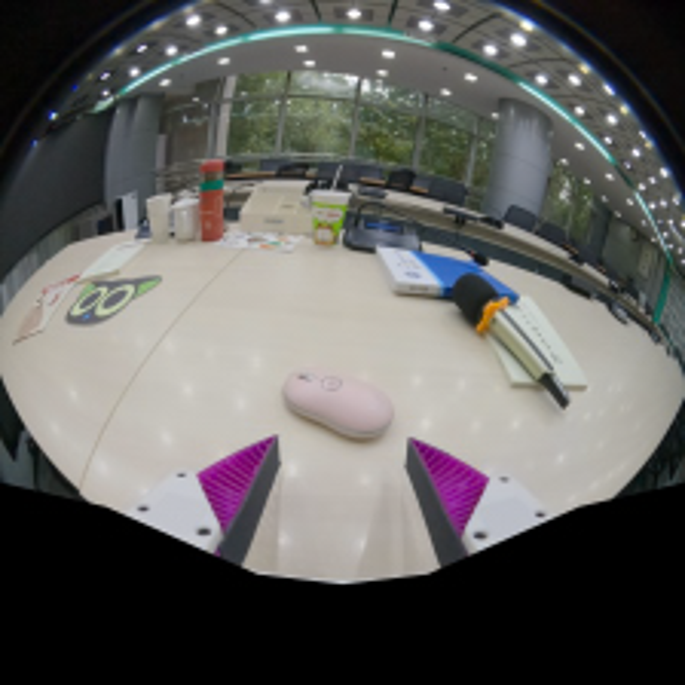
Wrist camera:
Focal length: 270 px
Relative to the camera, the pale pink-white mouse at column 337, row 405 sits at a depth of 23 centimetres.
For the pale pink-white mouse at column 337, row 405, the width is 5 centimetres.
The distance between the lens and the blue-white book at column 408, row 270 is 50 centimetres.
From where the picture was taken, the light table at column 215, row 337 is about 31 centimetres away.
